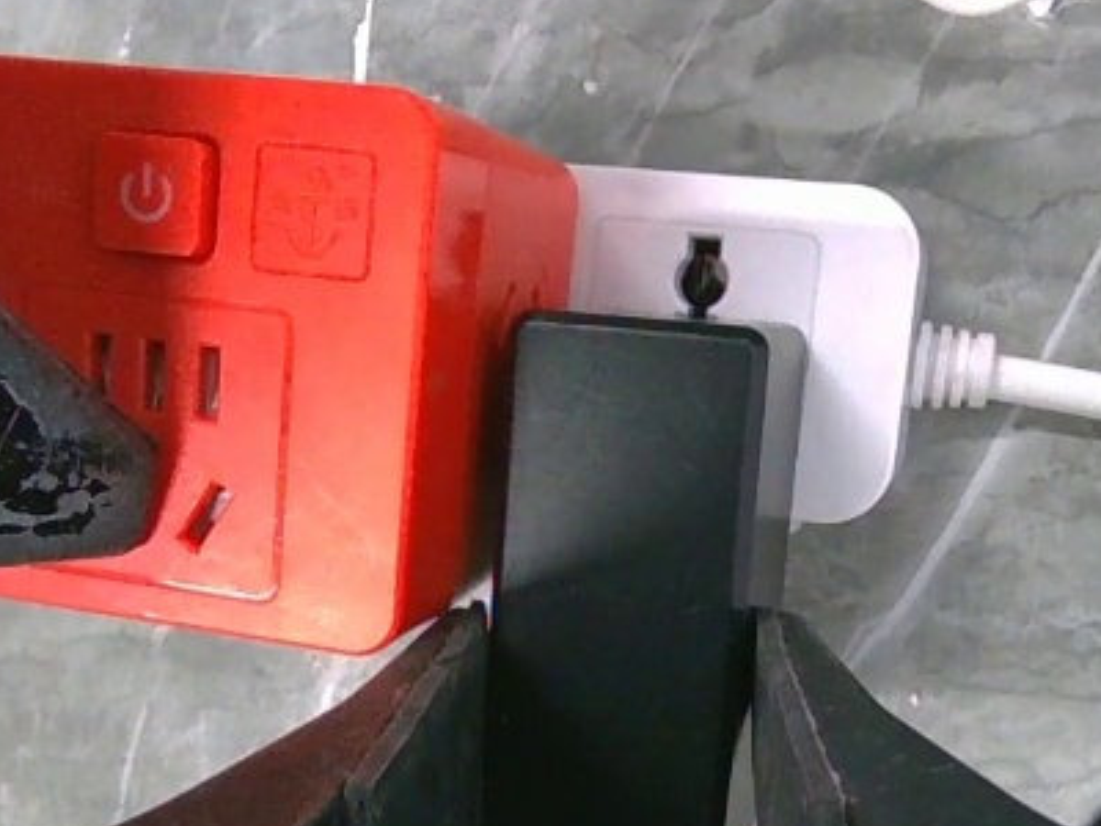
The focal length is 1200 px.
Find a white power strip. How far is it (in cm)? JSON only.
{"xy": [818, 243], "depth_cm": 17.2}
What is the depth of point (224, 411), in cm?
12.5
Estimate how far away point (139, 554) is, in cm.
12.8
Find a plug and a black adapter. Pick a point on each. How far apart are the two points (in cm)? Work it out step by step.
Plug: at (276, 246), depth ≈ 12.2 cm
Black adapter: at (656, 397), depth ≈ 13.5 cm
Difference across the image ≈ 4.1 cm
Depth difference = 13.5 − 12.2 = 1.3 cm
Total distance = √(difference across the image² + depth difference²) = √(4.1² + 1.3²) = 4.3 cm
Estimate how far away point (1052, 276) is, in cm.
19.2
